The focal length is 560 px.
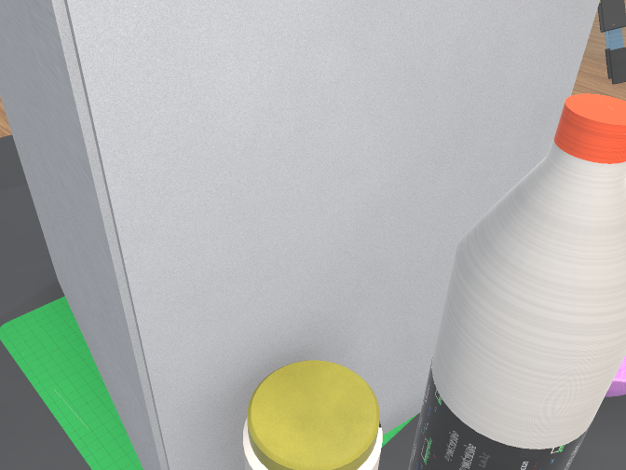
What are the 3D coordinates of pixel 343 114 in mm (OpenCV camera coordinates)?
(14, -55, 254)

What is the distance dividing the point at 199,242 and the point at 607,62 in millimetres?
484

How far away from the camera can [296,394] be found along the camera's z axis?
0.300 meters

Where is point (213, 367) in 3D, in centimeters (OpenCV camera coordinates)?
(-5.1, 6.9, 29.4)

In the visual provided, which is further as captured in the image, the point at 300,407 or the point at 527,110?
the point at 527,110

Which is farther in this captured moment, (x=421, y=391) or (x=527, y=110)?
(x=421, y=391)

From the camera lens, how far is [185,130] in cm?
21.6

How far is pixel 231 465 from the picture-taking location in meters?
0.349

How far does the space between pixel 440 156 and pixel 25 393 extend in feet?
1.289

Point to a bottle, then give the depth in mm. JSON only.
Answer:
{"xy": [540, 305], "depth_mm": 222}

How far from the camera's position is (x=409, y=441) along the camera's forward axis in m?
0.444

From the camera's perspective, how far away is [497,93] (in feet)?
1.010

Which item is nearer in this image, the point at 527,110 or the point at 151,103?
the point at 151,103

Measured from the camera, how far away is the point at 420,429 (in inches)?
12.96

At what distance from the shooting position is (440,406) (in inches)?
11.51

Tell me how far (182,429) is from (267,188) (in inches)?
5.68

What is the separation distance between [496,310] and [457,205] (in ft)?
0.398

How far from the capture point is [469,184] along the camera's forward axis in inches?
13.29
